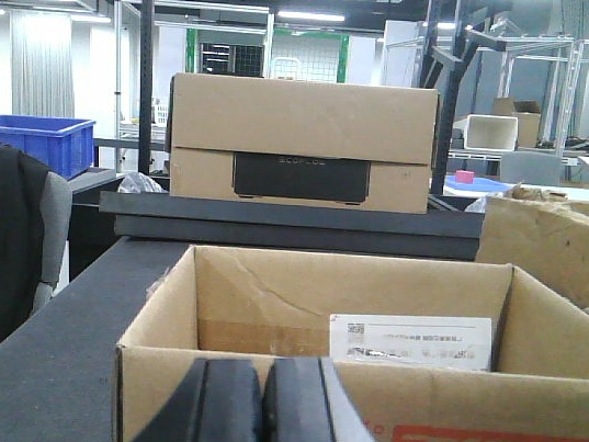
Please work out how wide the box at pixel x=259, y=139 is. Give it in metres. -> roughly 0.210 metres
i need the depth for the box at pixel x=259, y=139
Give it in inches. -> 37.7 inches, roughly.
